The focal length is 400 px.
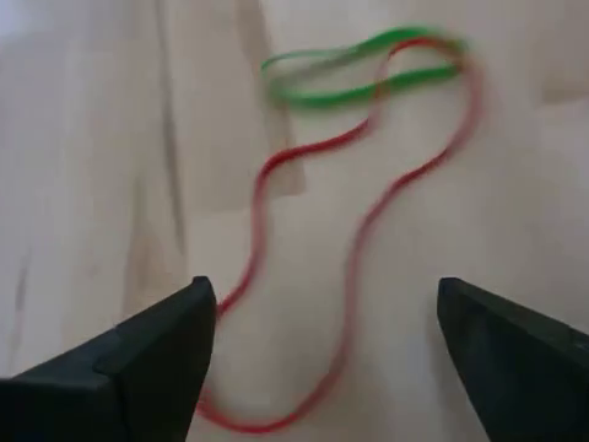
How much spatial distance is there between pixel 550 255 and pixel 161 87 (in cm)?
14.9

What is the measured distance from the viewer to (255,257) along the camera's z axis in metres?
0.13

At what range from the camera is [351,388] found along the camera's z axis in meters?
0.11

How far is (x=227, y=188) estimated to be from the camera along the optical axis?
0.14 m

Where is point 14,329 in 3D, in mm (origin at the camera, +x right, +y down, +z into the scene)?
(-88, 34, 123)

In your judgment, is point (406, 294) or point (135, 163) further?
point (135, 163)

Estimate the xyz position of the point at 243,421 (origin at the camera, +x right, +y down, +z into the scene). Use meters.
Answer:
(-0.014, 0.055, 0.107)

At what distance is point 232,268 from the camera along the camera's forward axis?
12.5 cm

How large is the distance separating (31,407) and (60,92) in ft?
0.51

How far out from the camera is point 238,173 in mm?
139

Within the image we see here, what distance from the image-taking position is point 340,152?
0.454ft

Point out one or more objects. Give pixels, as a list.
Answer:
- long red rubber band (361, 235)
- green band (357, 68)

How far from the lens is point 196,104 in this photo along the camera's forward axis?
0.501ft

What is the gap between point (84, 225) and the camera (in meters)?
0.14

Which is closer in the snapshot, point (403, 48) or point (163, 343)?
point (163, 343)

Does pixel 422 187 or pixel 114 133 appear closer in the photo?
pixel 422 187

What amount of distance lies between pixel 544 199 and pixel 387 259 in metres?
0.05

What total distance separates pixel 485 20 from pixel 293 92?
0.08m
